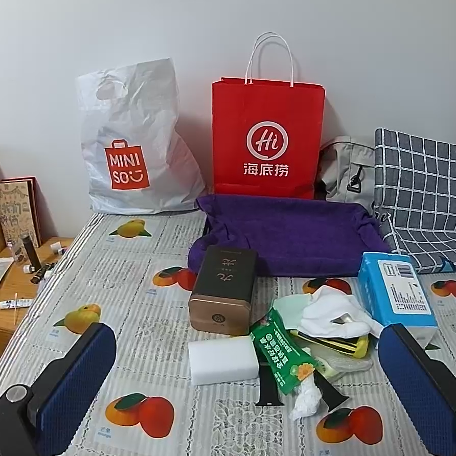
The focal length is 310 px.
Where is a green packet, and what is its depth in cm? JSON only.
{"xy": [291, 364], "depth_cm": 34.4}
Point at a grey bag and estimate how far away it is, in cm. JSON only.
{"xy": [348, 158], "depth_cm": 66.8}
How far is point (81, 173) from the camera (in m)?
0.778
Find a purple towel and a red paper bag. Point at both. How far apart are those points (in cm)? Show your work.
Purple towel: pixel (297, 237), depth ≈ 61.7 cm
Red paper bag: pixel (266, 124), depth ≈ 61.1 cm
Difference across the image ≈ 23.8 cm
Depth difference = 61.7 - 61.1 = 0.6 cm
Distance = √(difference across the image² + depth difference²) = √(23.8² + 0.6²) = 23.8 cm
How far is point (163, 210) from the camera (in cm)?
65.0
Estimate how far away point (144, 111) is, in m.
0.514
